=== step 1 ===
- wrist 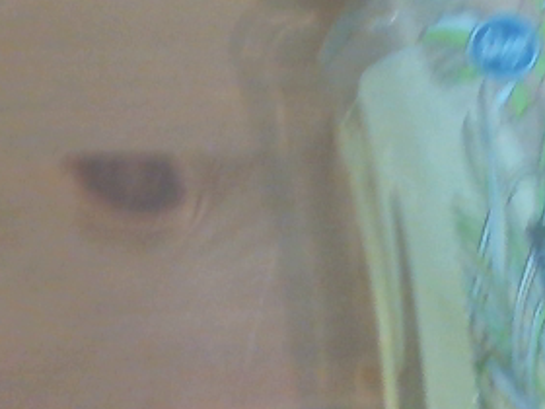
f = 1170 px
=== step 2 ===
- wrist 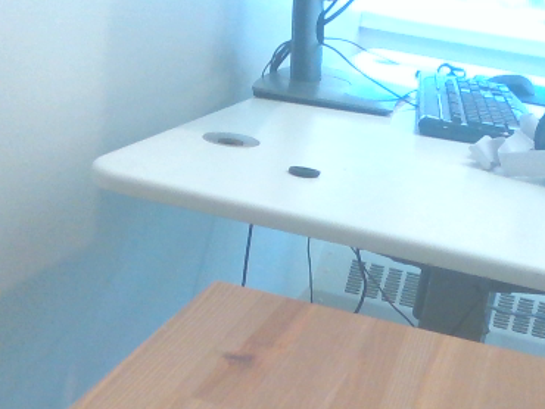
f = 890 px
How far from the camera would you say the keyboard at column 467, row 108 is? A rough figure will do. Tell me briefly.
The depth is 51 inches.
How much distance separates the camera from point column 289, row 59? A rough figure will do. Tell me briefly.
That's 56 inches.
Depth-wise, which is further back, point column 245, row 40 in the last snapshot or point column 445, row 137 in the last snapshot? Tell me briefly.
Point column 245, row 40 in the last snapshot, by depth.
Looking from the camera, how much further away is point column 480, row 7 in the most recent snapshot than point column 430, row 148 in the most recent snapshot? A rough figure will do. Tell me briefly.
41 inches more distance.
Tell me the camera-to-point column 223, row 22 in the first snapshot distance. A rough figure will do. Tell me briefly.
It's about 11 inches away.
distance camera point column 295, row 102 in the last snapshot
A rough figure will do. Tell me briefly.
About 51 inches.
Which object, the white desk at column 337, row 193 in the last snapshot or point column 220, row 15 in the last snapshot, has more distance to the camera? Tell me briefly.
Point column 220, row 15 in the last snapshot is deeper.
